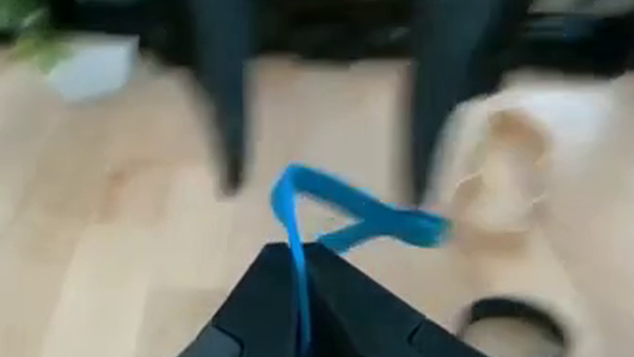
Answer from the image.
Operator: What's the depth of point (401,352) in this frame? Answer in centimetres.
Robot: 7.0 cm
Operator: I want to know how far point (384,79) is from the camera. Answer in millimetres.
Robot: 537 mm
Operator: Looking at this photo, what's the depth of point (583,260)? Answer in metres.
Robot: 0.382 m
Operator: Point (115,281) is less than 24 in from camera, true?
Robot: yes
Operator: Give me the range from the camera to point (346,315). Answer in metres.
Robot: 0.079 m
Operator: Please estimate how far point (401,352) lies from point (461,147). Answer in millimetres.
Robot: 407 mm
